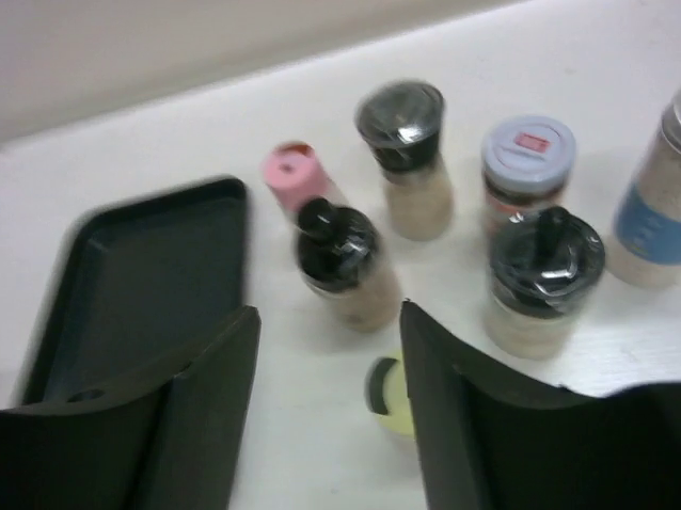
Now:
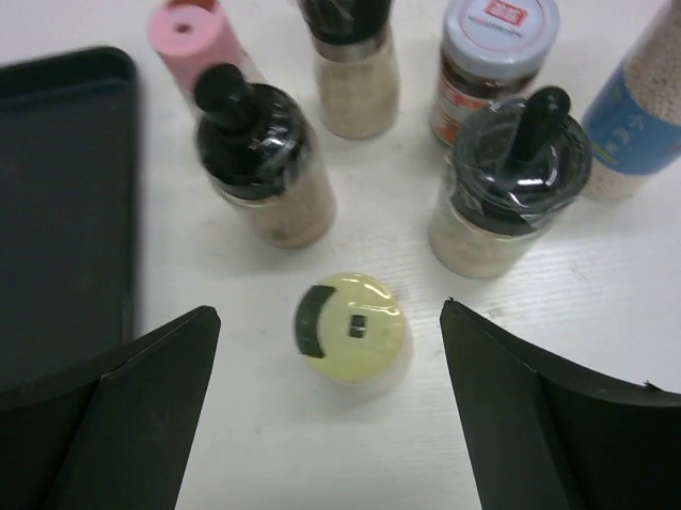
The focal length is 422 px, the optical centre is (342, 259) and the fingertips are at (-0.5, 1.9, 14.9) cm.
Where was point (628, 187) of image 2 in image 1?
[666, 275]
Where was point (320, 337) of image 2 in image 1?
[385, 398]
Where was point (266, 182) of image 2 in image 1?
[345, 278]
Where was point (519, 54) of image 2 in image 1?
[544, 174]
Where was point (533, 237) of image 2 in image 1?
[566, 320]
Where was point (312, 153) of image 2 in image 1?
[381, 254]
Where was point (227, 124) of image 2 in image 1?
[318, 236]
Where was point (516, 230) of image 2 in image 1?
[547, 314]
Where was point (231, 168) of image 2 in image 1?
[319, 268]
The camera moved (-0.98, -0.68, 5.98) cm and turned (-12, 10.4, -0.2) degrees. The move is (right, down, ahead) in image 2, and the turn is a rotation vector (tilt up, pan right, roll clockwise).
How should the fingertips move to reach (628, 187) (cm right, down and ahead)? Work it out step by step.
Match in image 1: (666, 275)
Lens distortion: small
With the camera's turn undone = (666, 275) rotated by (12, -10.4, 0.2) degrees = (561, 190)
Disparity in x = 561 - 628 = -67 px
Pixels from centre = 561 - 342 = 219 px
Depth = (focal length × move right - pixels from centre × move ahead) / disparity = (422 × (-0.98) - 219 × 5.98) / (-67) = (-413.56 - 1309.62) / (-67) = -1723.18 / (-67) = 25.7 cm
Right of the camera ≈ 17.7 cm
Down from the camera ≈ -4.5 cm
Offset = (right, down, depth) - fingertips = (17.7, -4.5, 25.7) - (-0.5, 1.9, 14.9) = (18.2, -6.4, 10.8) cm
Between the fingers? no
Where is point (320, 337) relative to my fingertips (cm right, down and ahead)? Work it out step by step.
Match in image 1: (385, 398)
Lens distortion: small
With the camera's turn undone = (385, 398) rotated by (12, -10.4, 0.2) degrees = (307, 305)
Disparity in y = 305 - 337 = -32 px
Pixels from centre = 305 - 259 = 46 px
Depth = (focal length × move down - pixels from centre × move ahead) / disparity = (422 × (-0.68) - 46 × 5.98) / (-32) = (-286.96 - 275.08) / (-32) = -562.04 / (-32) = 17.6 cm
Right of the camera = (x - centre x) × depth / focal length = (320 - 342) × 17.6 / 422 = -0.9 cm
Down from the camera = (y - centre y) × depth / focal length = (337 - 259) × 17.6 / 422 = 3.3 cm
Offset = (right, down, depth) - fingertips = (-0.9, 3.3, 17.6) - (-0.5, 1.9, 14.9) = (-0.4, 1.4, 2.7) cm
Between the fingers? no
